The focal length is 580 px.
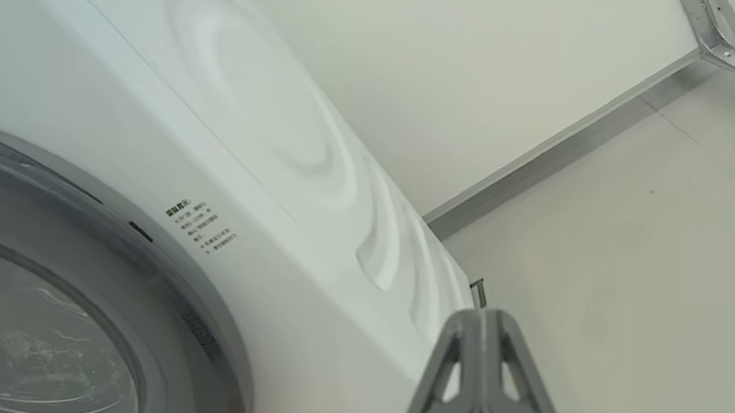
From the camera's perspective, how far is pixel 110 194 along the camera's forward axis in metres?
0.466

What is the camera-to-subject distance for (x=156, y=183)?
467mm

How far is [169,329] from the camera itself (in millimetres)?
470

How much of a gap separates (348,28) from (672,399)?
0.765 metres

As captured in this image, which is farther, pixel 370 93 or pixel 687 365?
pixel 370 93

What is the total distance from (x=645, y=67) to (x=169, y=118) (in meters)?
0.875

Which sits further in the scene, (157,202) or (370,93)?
(370,93)

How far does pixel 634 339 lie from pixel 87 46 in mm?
623

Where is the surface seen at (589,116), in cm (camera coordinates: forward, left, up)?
(107.9, -41.0, 16.9)

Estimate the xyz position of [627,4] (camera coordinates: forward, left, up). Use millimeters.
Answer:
(993, -435, 337)

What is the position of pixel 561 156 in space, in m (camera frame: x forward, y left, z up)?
(1.201, -0.400, 0.107)

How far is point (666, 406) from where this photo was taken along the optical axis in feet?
1.862

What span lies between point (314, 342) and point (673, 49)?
2.841ft

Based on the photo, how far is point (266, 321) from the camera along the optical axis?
0.512 metres

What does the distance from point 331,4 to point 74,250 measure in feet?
2.243

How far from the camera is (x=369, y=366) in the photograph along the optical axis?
534 mm

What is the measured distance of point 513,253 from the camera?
1025mm

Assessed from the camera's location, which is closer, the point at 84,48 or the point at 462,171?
the point at 84,48

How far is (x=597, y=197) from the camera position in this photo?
98.9cm

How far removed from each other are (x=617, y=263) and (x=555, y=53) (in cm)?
41.0

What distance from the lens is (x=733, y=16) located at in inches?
38.38
